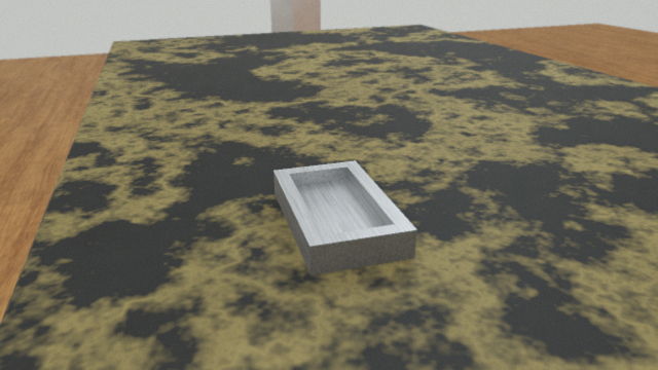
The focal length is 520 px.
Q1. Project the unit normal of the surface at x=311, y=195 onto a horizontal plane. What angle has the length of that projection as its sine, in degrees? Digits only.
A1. 0

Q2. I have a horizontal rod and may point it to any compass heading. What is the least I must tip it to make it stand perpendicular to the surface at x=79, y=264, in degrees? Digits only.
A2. 90

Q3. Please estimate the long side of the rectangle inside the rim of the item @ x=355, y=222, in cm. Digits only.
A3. 8

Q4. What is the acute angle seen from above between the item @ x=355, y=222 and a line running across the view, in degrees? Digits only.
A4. 74

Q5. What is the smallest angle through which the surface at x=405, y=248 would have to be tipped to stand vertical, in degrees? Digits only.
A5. 0

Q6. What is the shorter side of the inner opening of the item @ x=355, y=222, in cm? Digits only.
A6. 4

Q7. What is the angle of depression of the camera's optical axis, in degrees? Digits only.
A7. 24

